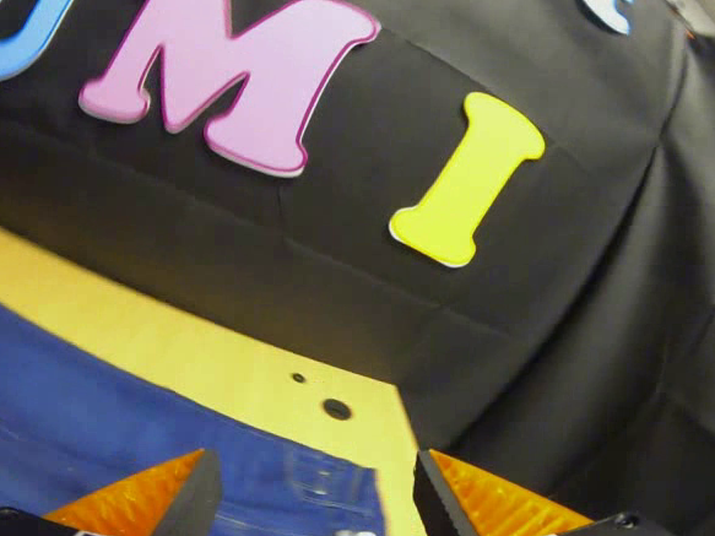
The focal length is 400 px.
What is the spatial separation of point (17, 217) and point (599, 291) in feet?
3.83

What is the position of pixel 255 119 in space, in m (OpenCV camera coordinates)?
(-0.138, -0.239, 0.506)

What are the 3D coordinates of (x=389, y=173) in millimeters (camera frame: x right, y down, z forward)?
(50, -160, 574)

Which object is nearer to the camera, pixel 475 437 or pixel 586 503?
pixel 586 503

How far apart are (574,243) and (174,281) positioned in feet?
2.45

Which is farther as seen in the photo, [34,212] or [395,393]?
[395,393]

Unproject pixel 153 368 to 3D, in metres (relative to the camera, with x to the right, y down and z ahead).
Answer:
(-0.288, 0.162, 0.490)

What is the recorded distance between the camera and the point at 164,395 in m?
0.45

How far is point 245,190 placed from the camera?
22.25 inches

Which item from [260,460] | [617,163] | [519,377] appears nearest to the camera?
[260,460]

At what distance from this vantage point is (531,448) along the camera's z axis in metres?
0.76

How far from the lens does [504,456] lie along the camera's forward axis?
0.80m

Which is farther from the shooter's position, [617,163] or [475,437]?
[475,437]

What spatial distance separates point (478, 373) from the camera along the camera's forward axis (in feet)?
2.73

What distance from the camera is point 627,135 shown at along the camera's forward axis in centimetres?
58.3

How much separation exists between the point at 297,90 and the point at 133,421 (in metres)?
0.53

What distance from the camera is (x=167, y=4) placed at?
0.39 metres

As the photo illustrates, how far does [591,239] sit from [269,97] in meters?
0.65

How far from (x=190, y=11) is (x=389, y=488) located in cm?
83.3

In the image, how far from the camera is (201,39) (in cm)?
43.1

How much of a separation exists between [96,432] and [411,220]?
55.2 centimetres

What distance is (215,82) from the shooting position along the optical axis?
46.8cm

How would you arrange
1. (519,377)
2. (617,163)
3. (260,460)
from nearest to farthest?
(260,460)
(617,163)
(519,377)
